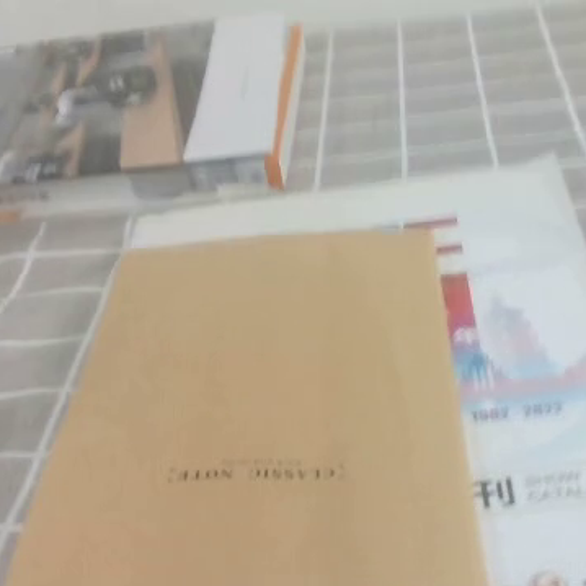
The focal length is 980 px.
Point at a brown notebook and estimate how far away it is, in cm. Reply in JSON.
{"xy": [260, 448], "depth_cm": 34.2}
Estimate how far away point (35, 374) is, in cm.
42.6
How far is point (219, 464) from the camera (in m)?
0.337
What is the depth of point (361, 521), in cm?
31.5
